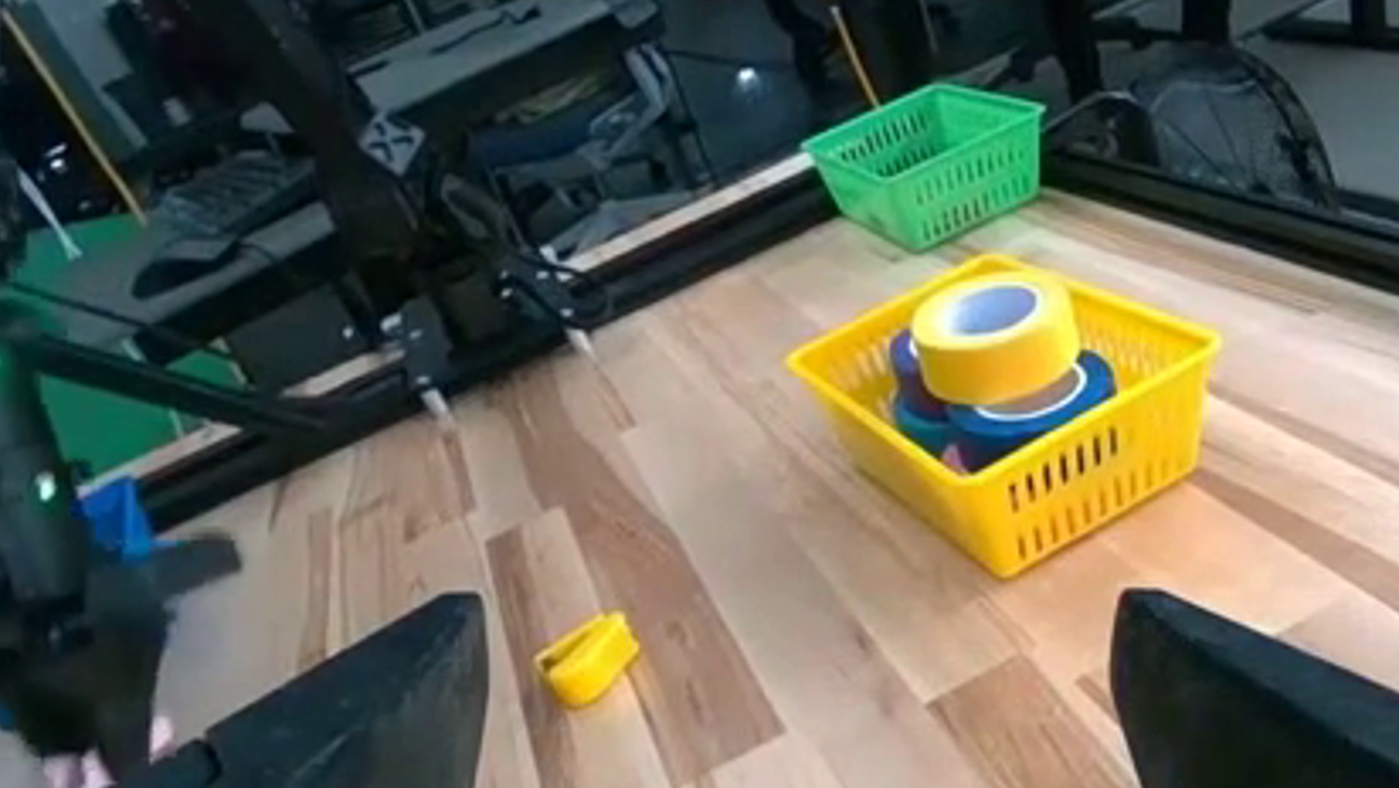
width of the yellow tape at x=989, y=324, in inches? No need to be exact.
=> 2 inches.
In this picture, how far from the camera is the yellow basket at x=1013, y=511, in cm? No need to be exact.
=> 38 centimeters.
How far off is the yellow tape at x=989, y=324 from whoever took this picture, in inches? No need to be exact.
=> 17 inches.
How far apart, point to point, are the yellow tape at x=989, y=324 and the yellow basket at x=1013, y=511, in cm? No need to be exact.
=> 8 centimeters.
